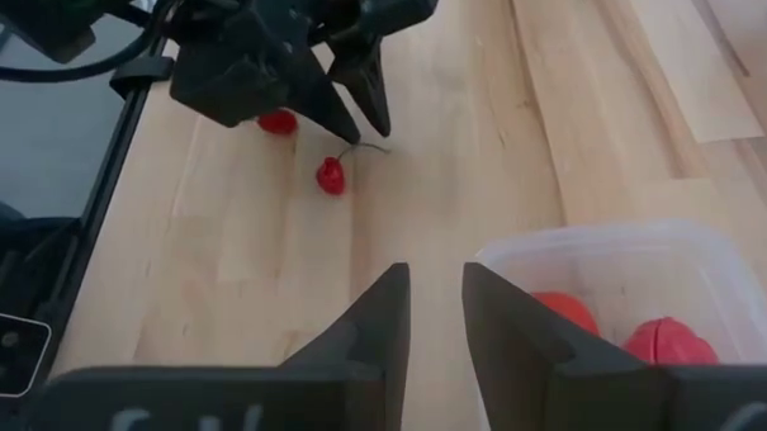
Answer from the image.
Q1. Measure the sideways offset of the tupperware at 710,256 from the jaws.
A1. From here, 17 centimeters right.

Q2. how far forward along the tool axis is the tupperware at 710,256 relative to the finger tips
A2. 11 centimeters forward.

